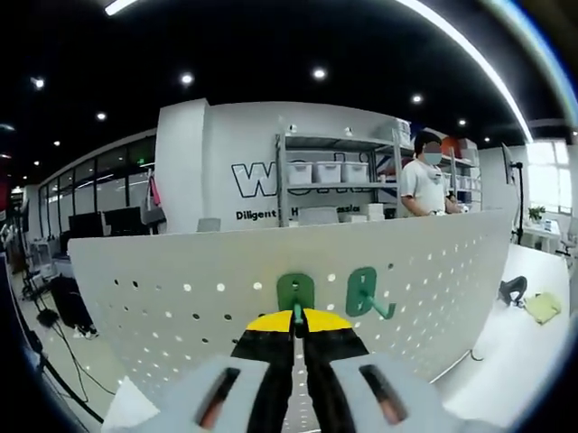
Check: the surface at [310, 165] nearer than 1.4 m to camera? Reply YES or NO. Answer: NO
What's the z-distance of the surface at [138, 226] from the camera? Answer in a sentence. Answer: Measured from the camera, the surface at [138, 226] is 2.06 m away.
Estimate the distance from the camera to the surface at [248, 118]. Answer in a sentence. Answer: The scene depth at the surface at [248, 118] is 2.36 m.
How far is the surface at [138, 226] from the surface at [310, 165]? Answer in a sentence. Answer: The segment joining the surface at [138, 226] and the surface at [310, 165] has a length of 2.49 m.
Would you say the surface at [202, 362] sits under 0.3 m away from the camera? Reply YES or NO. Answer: YES
